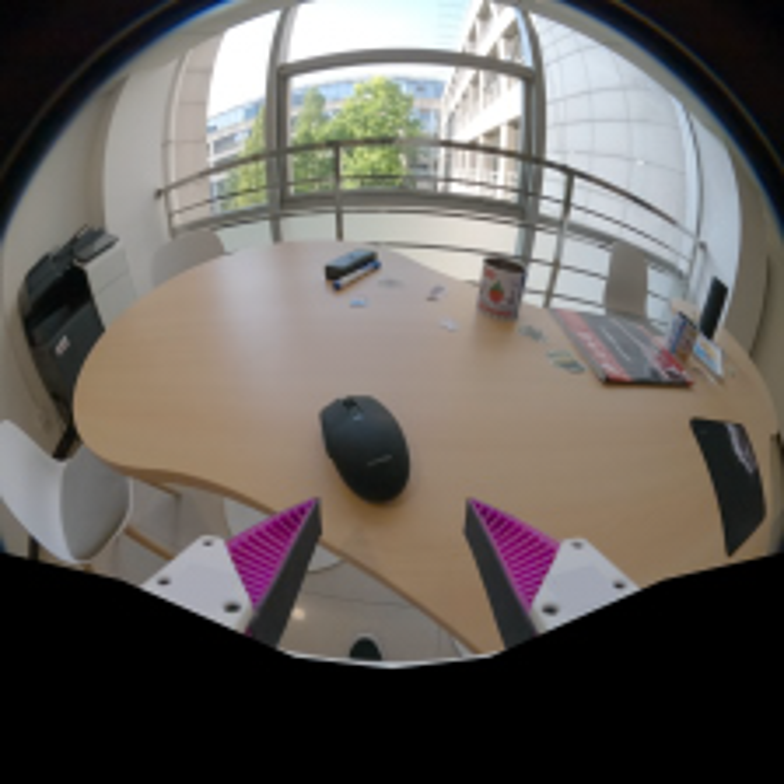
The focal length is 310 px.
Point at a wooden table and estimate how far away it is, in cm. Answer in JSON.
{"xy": [211, 369], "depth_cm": 35.7}
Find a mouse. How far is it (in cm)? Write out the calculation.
Location: (365, 442)
Edge pixels: (337, 464), (401, 428)
Size in the image = √((401 - 337)² + (464 - 428)²) = 73 px
True size ≈ 5.8 cm
Distance = focal length · true size / size in the image = 310 · 5.8 / 73 = 24.6 cm
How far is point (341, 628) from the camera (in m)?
0.72
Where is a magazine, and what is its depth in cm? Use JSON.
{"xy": [621, 344], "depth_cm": 41.8}
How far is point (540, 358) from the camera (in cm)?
38.2
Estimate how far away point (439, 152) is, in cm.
125.8
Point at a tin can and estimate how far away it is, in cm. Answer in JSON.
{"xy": [505, 288], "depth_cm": 42.1}
